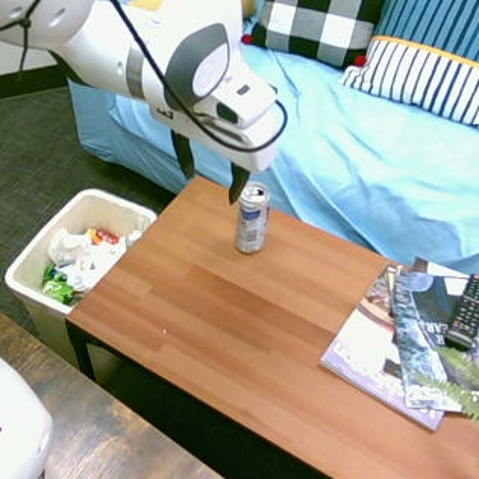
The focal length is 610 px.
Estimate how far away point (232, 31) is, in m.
0.692
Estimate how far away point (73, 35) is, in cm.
45.0
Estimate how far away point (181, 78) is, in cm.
62.4
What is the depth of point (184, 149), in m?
0.895
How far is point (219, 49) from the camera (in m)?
0.645
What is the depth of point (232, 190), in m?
0.870
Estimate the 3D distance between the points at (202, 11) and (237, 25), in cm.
7.0
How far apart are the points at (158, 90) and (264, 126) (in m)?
0.173
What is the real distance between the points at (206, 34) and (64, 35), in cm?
22.8
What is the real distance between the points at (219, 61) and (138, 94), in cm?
9.4
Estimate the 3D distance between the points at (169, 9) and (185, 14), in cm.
1.9
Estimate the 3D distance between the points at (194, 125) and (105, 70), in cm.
19.9
